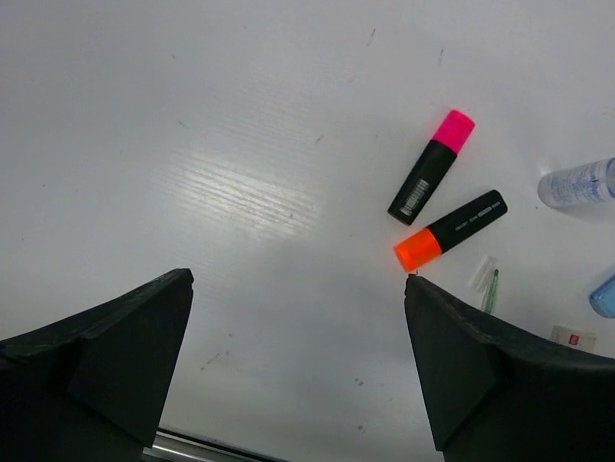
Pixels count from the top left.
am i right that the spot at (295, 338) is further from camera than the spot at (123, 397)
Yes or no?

Yes.

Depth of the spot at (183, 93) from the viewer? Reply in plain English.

Seen from the camera, the spot at (183, 93) lies at a depth of 33.3 cm.

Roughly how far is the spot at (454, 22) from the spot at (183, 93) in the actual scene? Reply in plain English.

From the spot at (454, 22) to the spot at (183, 93) it is 24.7 cm.

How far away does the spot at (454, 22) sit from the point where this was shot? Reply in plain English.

The estimated depth of the spot at (454, 22) from the camera is 35.0 cm.

